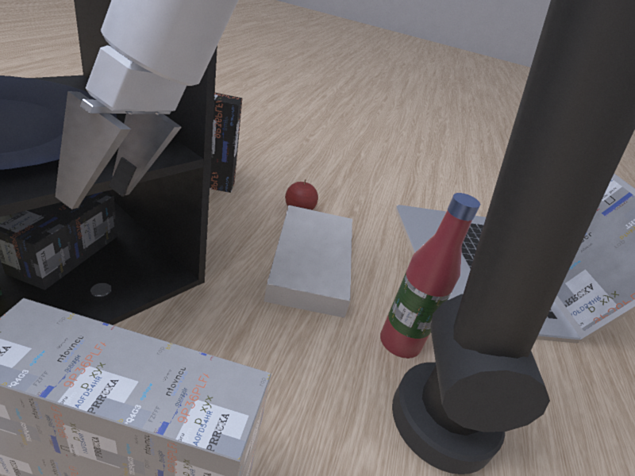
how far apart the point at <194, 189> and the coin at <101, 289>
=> 17.9 cm
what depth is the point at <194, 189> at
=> 51.4 cm
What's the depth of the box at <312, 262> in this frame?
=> 62.6 cm
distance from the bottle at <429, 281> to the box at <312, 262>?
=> 19.9 cm
